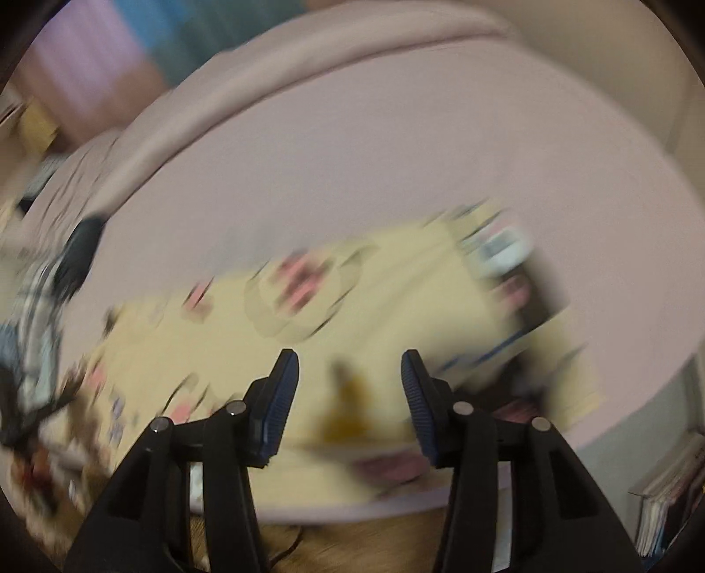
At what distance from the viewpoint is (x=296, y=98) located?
0.359m

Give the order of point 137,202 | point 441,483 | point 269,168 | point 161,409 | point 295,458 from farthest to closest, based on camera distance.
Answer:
point 137,202, point 269,168, point 161,409, point 295,458, point 441,483

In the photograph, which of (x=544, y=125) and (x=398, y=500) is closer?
(x=398, y=500)

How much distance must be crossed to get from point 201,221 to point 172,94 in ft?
3.250

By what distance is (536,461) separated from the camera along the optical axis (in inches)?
1.98

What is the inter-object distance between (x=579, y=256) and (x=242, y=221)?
274mm

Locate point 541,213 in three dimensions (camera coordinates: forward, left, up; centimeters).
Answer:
(14.3, -12.4, 4.9)

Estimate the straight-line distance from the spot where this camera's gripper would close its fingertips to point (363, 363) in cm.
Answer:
1.3

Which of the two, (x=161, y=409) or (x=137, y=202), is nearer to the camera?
(x=161, y=409)

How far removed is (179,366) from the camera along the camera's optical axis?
7.24 inches

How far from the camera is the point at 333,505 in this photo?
0.111 metres

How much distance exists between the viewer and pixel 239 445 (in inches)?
2.51

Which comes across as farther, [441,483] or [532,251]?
[532,251]

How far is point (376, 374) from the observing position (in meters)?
0.136

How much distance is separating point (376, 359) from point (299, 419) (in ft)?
0.184

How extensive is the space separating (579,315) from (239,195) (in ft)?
1.026

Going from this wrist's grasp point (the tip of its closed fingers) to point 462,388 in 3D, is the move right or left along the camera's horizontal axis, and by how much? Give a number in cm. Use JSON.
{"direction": "right", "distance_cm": 5.2}

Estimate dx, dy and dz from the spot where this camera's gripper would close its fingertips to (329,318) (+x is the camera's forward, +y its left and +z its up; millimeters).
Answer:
(31, 16, 18)

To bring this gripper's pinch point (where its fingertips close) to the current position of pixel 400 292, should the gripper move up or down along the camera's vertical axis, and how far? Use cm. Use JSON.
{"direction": "up", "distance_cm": 3.4}

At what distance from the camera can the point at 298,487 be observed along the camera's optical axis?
12.0 centimetres

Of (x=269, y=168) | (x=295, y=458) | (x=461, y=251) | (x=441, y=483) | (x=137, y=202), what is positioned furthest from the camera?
(x=137, y=202)

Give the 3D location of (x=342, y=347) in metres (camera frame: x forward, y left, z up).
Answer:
(0.149, 0.007, -0.033)

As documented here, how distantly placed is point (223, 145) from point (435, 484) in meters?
0.495

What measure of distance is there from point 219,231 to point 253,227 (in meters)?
0.048

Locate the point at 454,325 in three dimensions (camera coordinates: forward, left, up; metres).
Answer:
(0.134, -0.053, -0.019)

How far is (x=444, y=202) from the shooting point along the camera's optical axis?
17.2cm

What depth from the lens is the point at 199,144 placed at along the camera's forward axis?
430 millimetres
